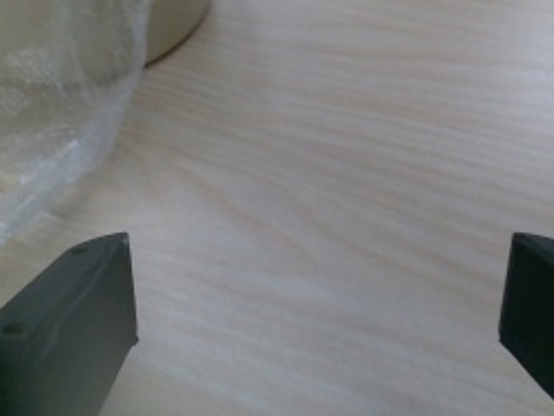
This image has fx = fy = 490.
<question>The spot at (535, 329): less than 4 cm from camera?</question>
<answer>No.</answer>
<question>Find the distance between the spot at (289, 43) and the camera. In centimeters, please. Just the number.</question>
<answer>23</answer>
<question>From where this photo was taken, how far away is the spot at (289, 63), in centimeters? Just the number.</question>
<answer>23</answer>
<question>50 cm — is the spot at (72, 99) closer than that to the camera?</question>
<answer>Yes.</answer>
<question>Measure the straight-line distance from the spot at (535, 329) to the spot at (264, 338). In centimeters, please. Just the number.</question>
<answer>8</answer>
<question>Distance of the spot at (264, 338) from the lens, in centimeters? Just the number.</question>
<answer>15</answer>
